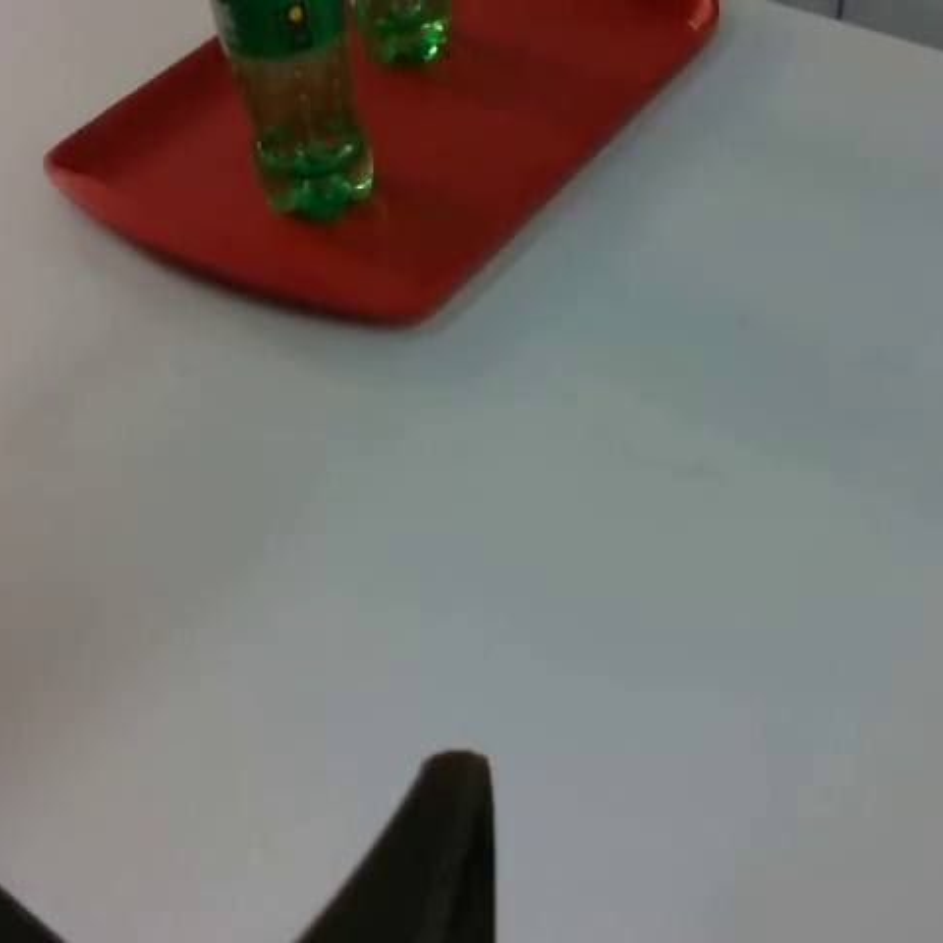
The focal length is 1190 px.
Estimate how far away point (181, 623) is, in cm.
48.0
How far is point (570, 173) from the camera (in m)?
0.659
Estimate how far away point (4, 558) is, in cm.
50.4
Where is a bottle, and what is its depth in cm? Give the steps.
Pixel: (403, 30)
Edge pixels: (360, 32), (446, 32)
Size in pixels = 446 - 360 = 86 px
Real size ≈ 5.2 cm
Distance = focal length * real size / size in pixels = 1190 * 5.2 / 86 = 72.0 cm
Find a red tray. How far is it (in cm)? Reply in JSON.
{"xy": [478, 132], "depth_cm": 68.9}
